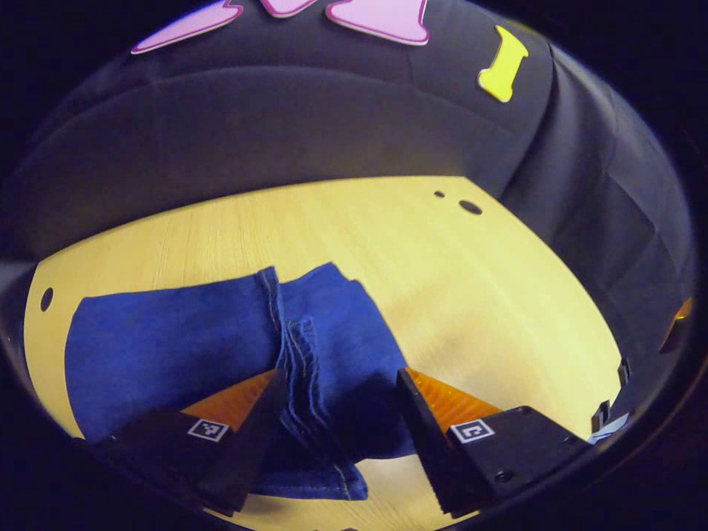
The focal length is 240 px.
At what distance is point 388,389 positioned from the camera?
0.538 ft

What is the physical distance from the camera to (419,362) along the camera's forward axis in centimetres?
20.0

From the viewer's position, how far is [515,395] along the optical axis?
0.179 meters

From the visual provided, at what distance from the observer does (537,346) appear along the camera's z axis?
0.768 feet

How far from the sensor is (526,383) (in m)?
0.192
